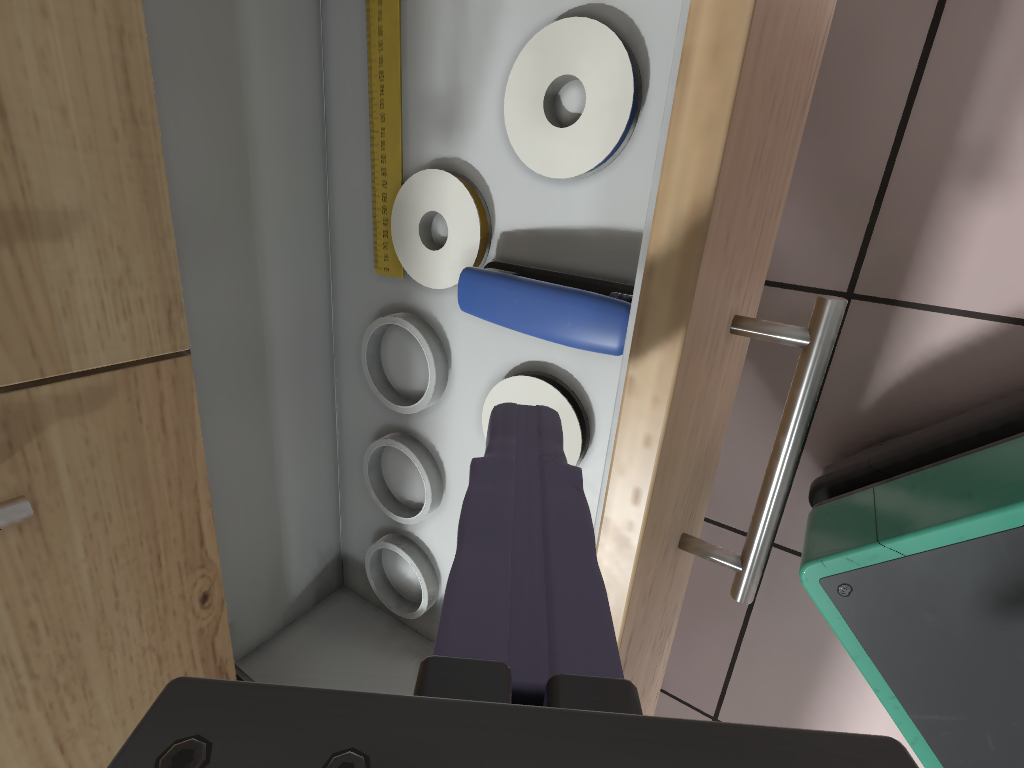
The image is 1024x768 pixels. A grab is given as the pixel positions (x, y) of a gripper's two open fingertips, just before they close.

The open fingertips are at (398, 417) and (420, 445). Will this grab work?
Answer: No

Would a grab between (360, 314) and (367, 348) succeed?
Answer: No

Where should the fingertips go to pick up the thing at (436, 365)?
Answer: [[387, 302], [399, 336]]

